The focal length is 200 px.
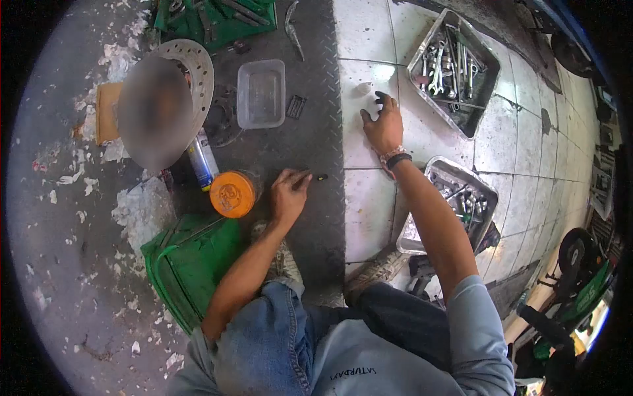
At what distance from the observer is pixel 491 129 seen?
49.2 centimetres

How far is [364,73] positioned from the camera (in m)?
0.45

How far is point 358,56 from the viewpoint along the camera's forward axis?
0.44 meters

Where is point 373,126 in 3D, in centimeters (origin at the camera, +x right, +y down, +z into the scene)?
(12.0, -15.2, 41.1)

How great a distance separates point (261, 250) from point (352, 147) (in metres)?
0.34

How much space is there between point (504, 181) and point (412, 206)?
1.933 feet

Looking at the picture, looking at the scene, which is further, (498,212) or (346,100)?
(498,212)

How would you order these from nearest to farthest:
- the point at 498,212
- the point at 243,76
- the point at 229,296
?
the point at 229,296 → the point at 243,76 → the point at 498,212

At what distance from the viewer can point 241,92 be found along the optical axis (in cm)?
45.6

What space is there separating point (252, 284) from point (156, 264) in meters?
0.21

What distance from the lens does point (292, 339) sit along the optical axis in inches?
8.53

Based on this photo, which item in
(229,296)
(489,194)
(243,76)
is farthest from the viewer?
(489,194)

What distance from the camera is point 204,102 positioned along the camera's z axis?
9.20 inches

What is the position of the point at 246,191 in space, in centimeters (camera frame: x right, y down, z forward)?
(-13.7, -0.9, 37.5)

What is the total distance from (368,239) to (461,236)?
0.35 metres

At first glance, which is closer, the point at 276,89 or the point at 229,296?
the point at 229,296

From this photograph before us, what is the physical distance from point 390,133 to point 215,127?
17.66 inches

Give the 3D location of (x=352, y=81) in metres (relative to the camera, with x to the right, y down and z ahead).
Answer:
(0.088, -0.297, 0.461)

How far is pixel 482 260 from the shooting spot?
2.129ft

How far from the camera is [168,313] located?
41.2cm

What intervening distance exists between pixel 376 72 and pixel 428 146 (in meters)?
0.25

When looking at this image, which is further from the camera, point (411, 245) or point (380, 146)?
point (411, 245)

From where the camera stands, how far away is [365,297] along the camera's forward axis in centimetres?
48.8
